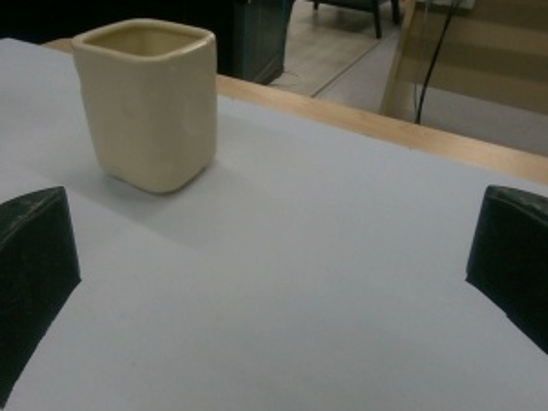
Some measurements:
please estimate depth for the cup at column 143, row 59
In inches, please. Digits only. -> 9.5
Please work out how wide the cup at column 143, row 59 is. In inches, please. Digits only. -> 3.8
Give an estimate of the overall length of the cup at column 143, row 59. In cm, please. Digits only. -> 13.5
